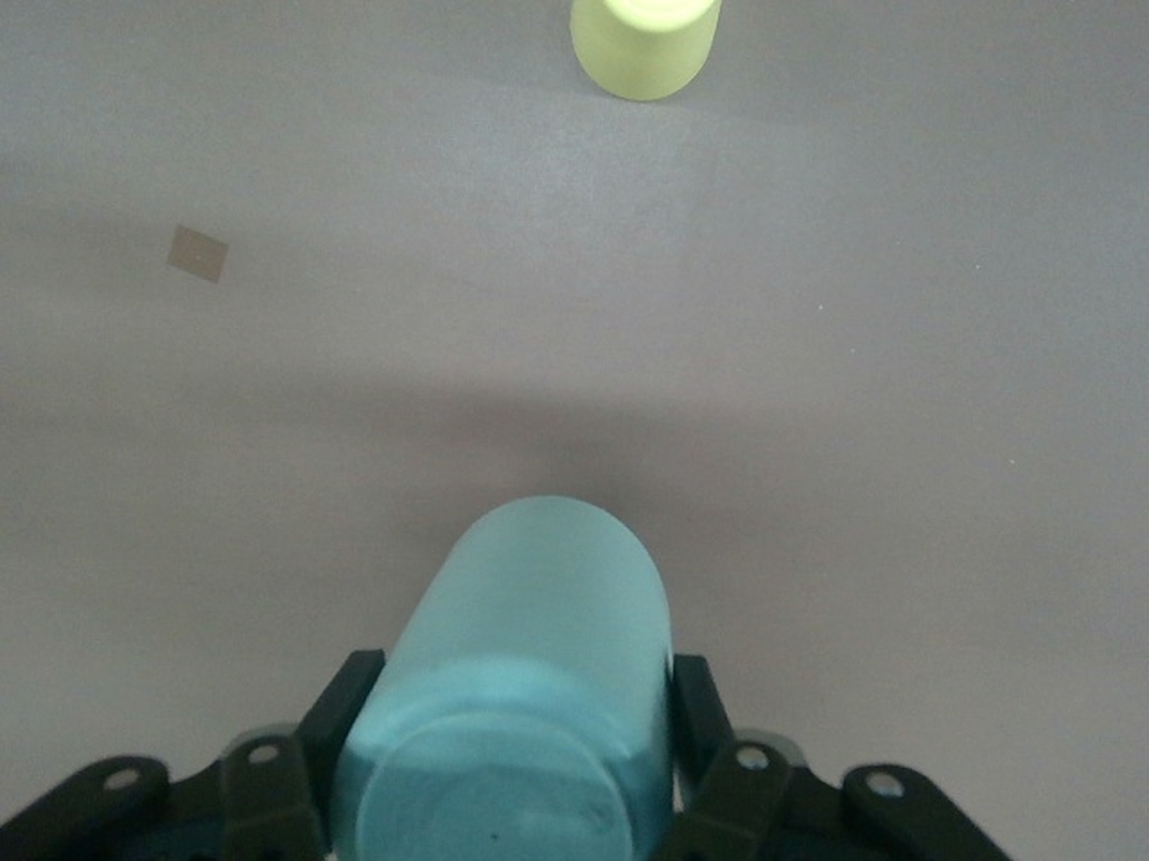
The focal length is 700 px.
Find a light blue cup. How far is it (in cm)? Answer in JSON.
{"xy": [508, 739], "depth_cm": 11.4}
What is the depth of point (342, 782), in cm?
11.6
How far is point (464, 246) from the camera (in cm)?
39.0
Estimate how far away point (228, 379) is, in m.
0.406
